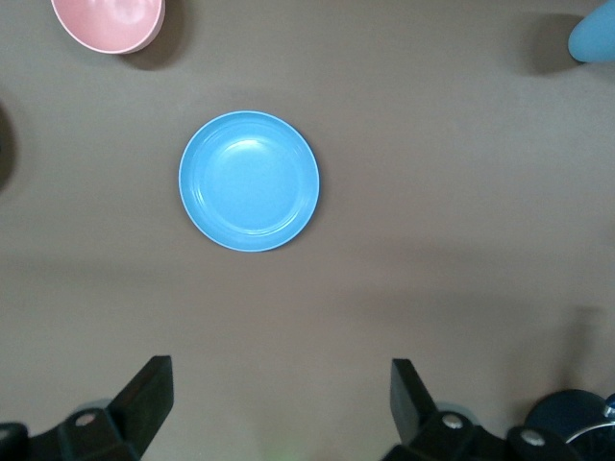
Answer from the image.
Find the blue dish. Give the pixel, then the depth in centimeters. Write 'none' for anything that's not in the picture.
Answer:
(248, 181), 54 centimetres
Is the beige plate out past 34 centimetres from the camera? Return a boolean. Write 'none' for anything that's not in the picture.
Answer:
none
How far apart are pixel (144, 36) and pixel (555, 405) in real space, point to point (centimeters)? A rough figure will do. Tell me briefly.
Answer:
Estimated: 83 centimetres.
